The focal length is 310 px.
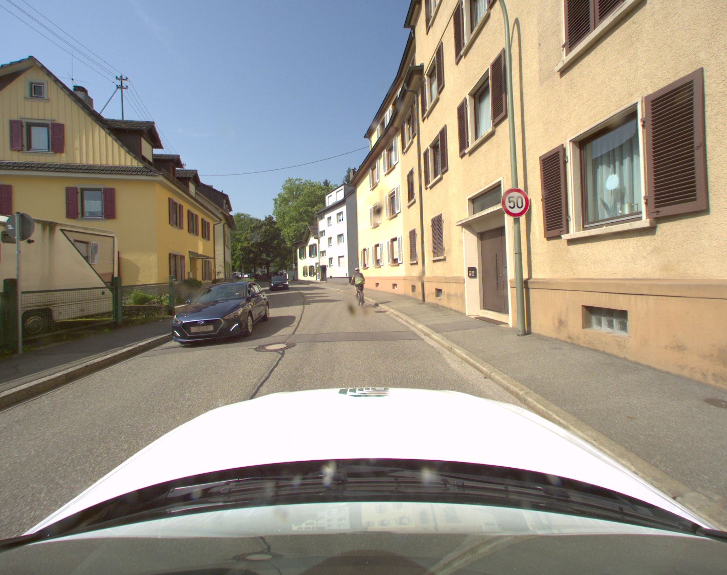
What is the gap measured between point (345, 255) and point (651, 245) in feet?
117

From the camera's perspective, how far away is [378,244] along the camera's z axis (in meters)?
21.9

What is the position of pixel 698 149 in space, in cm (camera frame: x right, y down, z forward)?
(362, -148, 331)

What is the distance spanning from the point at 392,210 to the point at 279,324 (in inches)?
471

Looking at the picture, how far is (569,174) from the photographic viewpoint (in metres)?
5.11

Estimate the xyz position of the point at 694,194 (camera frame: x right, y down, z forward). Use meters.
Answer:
(3.62, -1.01, 3.38)

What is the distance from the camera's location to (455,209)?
986cm

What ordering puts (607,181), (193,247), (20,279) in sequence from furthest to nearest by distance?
(193,247), (20,279), (607,181)

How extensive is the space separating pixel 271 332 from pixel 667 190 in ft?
26.1

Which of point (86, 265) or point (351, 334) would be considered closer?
point (351, 334)

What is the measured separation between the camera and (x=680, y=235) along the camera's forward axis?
11.9 ft

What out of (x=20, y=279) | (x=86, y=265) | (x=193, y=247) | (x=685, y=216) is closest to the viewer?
(x=685, y=216)

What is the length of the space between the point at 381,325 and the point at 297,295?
46.3 ft

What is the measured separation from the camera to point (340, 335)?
762 cm

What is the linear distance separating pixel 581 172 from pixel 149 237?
1534cm

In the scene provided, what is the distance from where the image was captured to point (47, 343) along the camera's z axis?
25.4 ft

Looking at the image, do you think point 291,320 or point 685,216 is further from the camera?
point 291,320

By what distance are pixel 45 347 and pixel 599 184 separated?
11.9 meters

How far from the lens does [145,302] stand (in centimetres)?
1290

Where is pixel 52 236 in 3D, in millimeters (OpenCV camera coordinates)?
(-8654, -1397, 8406)

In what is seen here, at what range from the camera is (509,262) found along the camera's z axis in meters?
6.88

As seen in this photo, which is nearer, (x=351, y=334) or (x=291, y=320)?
(x=351, y=334)

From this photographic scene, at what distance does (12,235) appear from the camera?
767 centimetres
